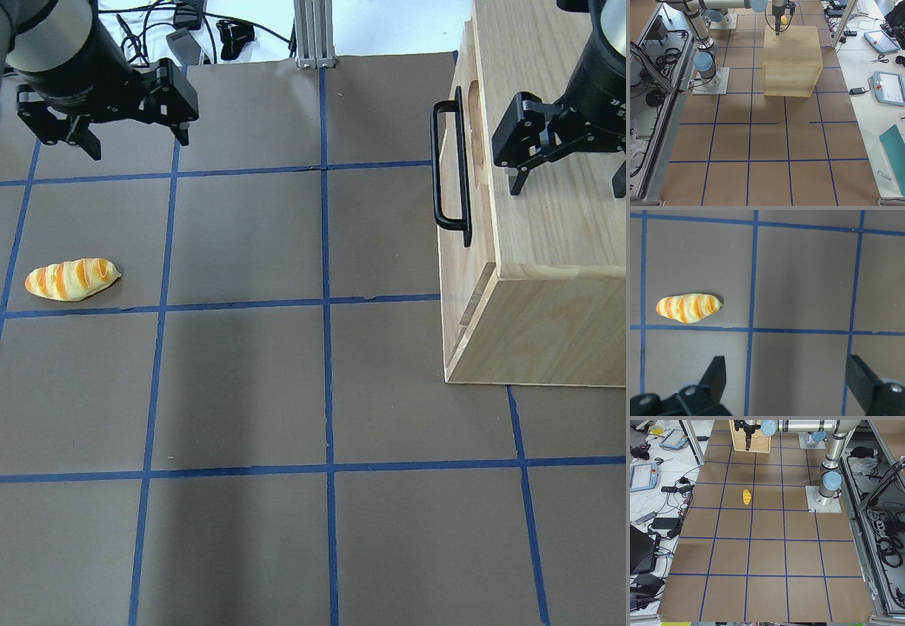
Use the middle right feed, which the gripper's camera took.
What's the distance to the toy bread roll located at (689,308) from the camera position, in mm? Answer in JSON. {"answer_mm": 416}
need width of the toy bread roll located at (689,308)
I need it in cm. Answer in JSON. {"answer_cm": 6.2}
